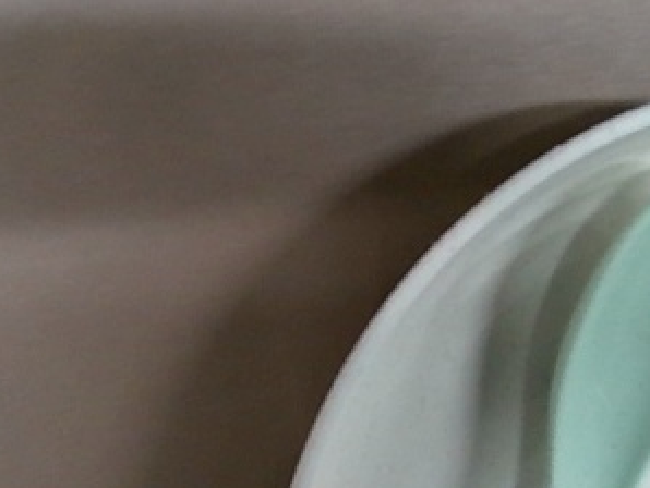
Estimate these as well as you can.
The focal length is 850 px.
[request] Tell me the distance from the viewpoint to the spoon at pixel (642, 367). (Unit: cm)
[reply] 15.5 cm.
[request] Between the plate at pixel (378, 456) and the spoon at pixel (642, 367), what's the distance, in cm?
[reply] 5.2 cm.
[request] How far does point (182, 386) lie from the point of view of this shot, in cm?
[reply] 15.0 cm.
[request] Taking depth into account, what's the distance between point (313, 9) and point (535, 319), in cm?
[reply] 6.9 cm.
[request] Is the plate at pixel (378, 456) at less than 10 cm from the camera?
[reply] Nope.
